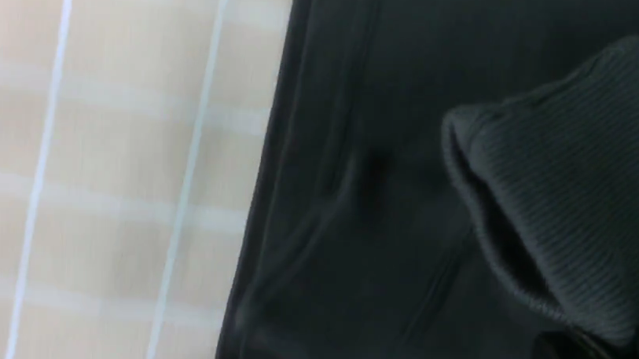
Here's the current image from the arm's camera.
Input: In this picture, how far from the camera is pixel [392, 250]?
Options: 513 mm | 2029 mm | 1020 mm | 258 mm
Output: 258 mm
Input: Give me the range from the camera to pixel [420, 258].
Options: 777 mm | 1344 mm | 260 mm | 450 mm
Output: 260 mm
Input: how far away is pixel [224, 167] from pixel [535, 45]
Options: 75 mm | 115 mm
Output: 115 mm
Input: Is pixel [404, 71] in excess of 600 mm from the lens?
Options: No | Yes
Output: No
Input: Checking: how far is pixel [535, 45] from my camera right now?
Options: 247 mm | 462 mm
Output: 247 mm
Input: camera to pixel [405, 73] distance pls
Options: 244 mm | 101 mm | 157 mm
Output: 244 mm
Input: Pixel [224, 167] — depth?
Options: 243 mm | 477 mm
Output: 243 mm
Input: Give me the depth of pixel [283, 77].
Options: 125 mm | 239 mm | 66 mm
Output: 239 mm
